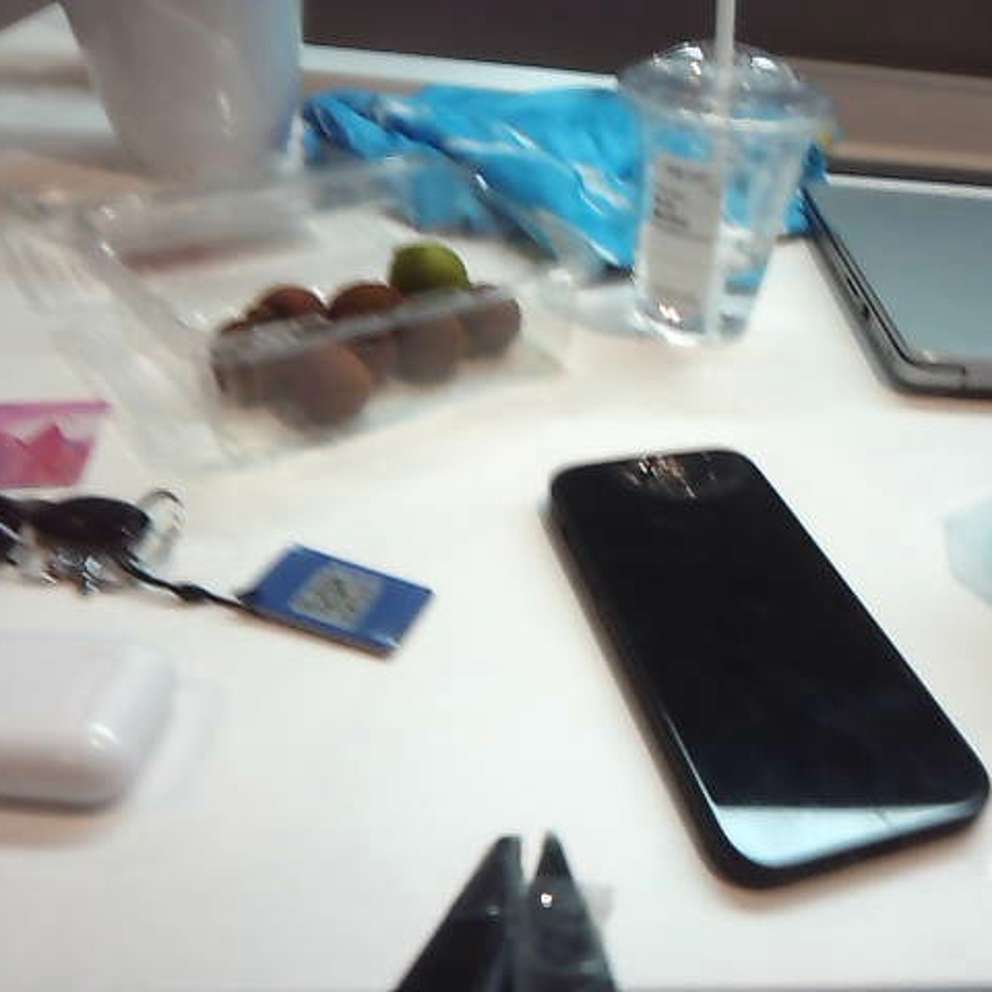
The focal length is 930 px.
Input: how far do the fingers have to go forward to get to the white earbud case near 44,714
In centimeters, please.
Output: Something like 10.4 centimeters.
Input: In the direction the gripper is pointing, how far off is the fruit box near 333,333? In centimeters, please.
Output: 23.5 centimeters forward.
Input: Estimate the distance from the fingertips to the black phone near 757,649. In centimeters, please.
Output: Looks like 19.1 centimeters.
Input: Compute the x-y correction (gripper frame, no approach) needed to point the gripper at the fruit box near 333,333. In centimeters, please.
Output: The gripper should go 8.8 centimeters left and 2.4 centimeters down.
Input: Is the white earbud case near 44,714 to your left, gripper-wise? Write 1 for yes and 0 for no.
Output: 1
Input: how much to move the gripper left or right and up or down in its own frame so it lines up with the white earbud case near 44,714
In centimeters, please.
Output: It's 12.7 centimeters left and 7.3 centimeters down.
